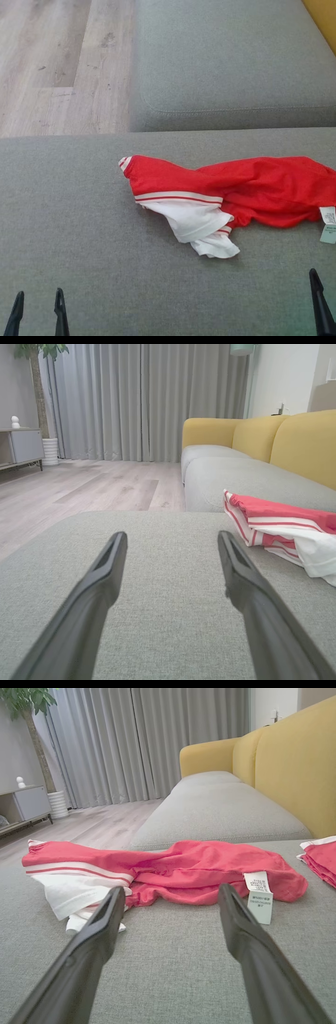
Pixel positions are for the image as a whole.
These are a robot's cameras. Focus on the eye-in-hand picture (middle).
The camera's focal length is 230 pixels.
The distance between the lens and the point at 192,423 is 286.2 centimetres.
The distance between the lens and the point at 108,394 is 356.8 centimetres.
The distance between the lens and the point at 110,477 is 259.7 centimetres.
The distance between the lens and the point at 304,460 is 120.6 centimetres.
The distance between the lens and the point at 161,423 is 369.7 centimetres.
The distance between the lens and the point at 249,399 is 332.5 centimetres.
